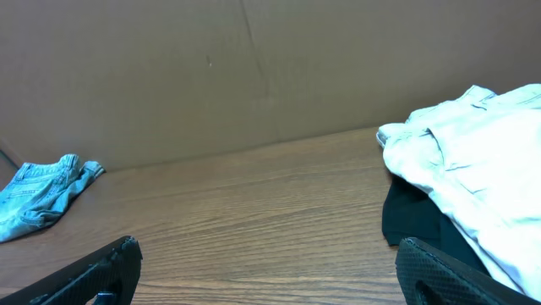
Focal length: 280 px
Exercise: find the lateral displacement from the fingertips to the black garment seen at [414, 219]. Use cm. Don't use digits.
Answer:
Right seventeen centimetres.
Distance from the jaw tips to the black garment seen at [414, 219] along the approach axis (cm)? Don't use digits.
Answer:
Nineteen centimetres.
